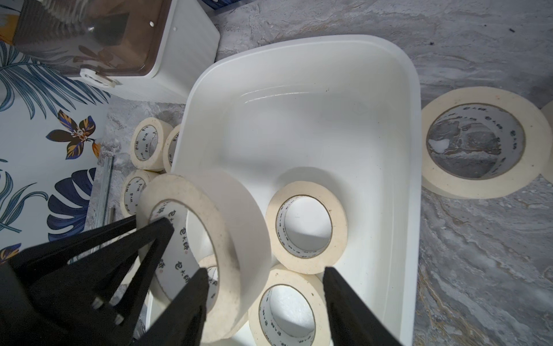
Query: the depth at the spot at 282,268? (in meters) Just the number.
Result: 0.280
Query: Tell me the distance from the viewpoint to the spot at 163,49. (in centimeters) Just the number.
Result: 33.0
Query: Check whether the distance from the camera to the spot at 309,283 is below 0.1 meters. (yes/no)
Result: No
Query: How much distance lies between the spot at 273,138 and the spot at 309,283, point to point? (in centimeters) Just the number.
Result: 22.1
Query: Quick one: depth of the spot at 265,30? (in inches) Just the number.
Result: 15.9
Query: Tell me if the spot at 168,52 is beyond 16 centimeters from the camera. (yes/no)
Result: Yes
